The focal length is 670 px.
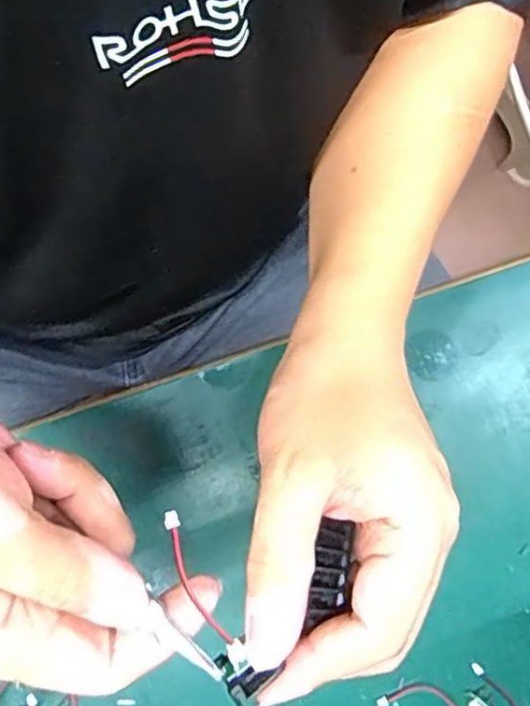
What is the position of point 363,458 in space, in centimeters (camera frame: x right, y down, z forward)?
(3.4, 3.7, 24.3)

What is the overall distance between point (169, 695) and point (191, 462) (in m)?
0.119

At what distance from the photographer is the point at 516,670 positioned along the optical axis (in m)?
0.365

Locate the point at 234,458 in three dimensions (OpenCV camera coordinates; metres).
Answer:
(-0.018, 0.058, 0.384)

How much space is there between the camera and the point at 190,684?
37.0 cm

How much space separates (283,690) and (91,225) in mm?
209

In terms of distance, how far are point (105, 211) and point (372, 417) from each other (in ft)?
0.508

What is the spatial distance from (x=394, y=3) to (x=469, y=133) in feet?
0.271

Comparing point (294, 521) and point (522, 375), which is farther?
point (522, 375)

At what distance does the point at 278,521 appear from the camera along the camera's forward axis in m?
0.245

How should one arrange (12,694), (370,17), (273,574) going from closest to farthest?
(273,574) < (370,17) < (12,694)

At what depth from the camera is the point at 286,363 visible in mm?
273

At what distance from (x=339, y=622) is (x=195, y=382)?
0.587ft

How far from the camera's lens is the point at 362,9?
0.858 feet

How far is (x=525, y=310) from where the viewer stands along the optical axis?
15.58 inches

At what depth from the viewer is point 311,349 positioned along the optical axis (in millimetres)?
269

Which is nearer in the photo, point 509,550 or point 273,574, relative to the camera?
point 273,574

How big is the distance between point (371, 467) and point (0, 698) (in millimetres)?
252

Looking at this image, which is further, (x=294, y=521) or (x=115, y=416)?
(x=115, y=416)

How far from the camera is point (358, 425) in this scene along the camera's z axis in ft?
0.810

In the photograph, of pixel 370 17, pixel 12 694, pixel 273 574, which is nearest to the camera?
pixel 273 574

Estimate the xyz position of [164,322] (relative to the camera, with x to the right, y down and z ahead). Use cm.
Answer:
(-7.6, -2.3, 50.0)

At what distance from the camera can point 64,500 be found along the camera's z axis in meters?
0.247
